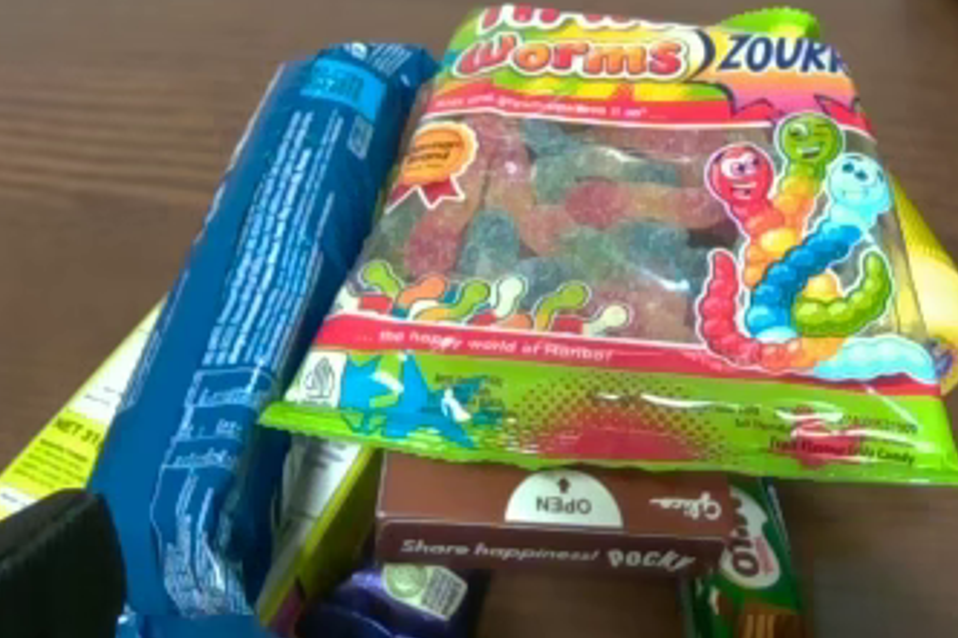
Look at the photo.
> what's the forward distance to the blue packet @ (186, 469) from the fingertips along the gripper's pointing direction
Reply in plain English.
Looks like 7.1 centimetres.
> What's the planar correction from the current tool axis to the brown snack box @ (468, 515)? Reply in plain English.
You'd move 1.5 centimetres left and 6.7 centimetres down.
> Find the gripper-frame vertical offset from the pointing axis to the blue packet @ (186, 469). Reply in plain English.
Move 5.3 centimetres down.
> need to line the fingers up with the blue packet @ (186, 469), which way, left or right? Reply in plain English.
Pretty sure it's left.
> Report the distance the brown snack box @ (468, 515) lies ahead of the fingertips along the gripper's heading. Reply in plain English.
Roughly 7.4 centimetres.
